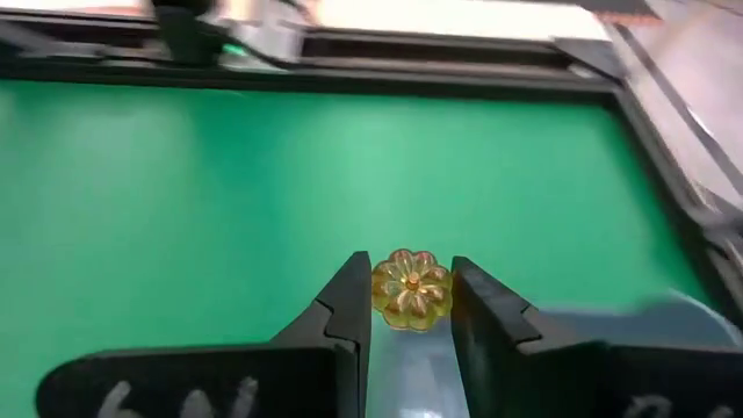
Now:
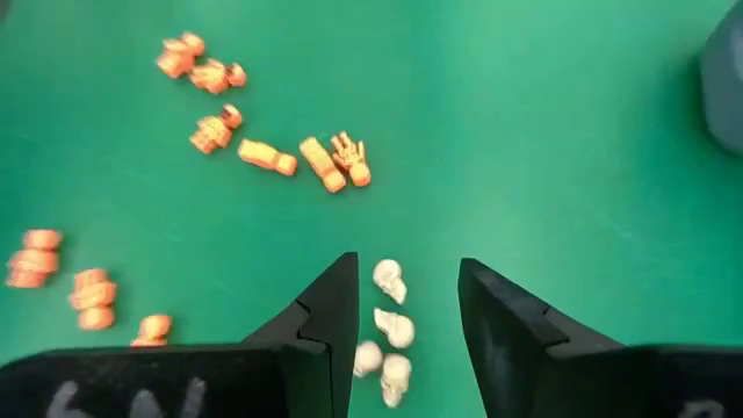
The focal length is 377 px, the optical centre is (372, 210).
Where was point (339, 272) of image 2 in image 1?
on the gripper
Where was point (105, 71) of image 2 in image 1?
out of view
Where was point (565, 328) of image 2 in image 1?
on the gripper
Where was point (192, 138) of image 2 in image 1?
out of view
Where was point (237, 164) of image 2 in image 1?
out of view
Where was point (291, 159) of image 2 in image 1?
out of view
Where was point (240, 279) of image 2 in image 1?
out of view
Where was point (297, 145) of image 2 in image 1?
out of view
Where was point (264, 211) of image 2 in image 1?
out of view
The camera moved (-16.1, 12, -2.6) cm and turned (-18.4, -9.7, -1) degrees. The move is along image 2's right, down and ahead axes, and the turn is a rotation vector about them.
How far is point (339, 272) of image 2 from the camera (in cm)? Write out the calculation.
Same point in image 1: it moves with the camera, so can't triangulate
Estimated depth ≈ 9.1 cm
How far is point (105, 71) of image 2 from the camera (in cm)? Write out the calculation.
Same point in image 1: out of view, so can't triangulate
Estimated depth ≈ 27.9 cm
